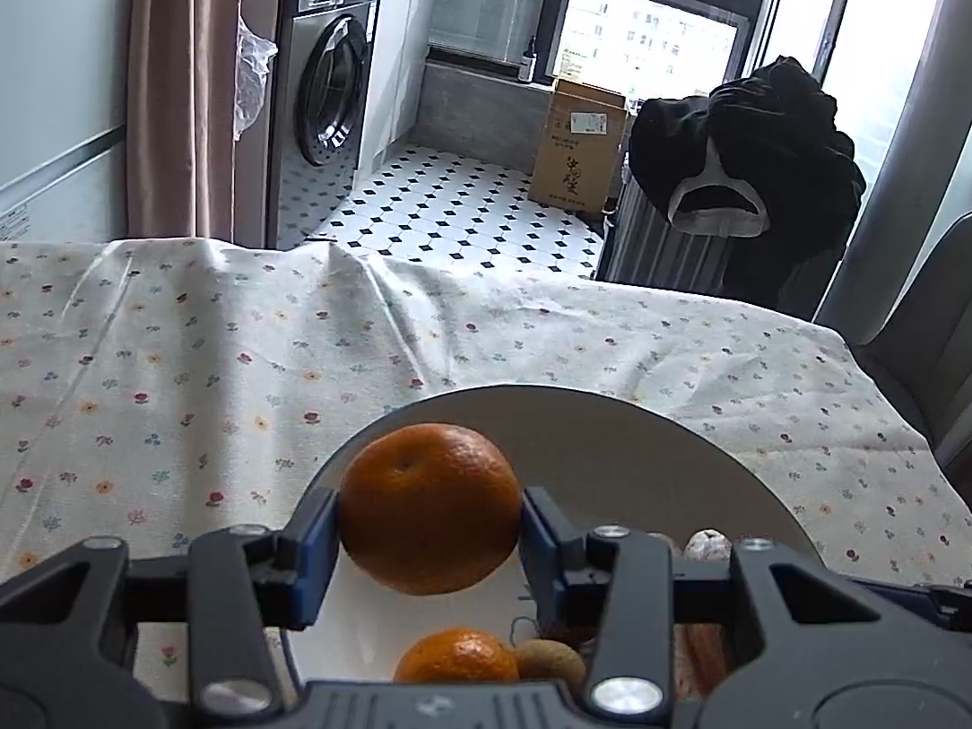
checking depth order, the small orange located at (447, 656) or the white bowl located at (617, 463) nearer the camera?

the small orange

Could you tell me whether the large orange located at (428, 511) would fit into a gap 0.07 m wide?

yes

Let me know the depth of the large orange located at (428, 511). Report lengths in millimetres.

about 123 mm

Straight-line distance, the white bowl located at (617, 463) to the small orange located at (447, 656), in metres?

about 0.130 m

